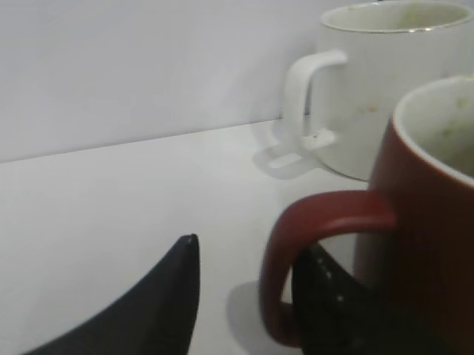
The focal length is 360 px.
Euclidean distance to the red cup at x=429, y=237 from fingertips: 6 cm
